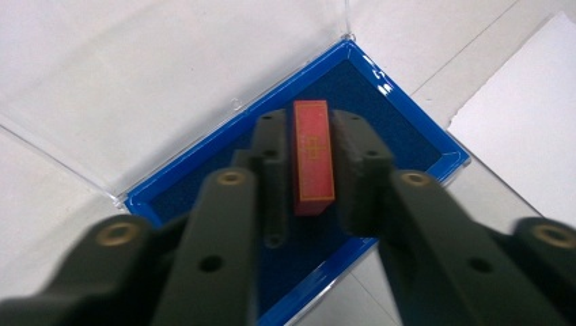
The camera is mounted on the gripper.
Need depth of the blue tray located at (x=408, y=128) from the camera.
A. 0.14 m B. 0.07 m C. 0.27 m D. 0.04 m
A
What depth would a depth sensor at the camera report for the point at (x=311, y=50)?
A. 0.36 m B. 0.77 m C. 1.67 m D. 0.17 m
D
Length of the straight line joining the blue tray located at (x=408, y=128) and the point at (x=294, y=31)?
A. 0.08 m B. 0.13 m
A
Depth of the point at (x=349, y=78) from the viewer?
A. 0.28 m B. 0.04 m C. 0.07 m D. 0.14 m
D
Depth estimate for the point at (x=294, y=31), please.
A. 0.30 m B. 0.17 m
B
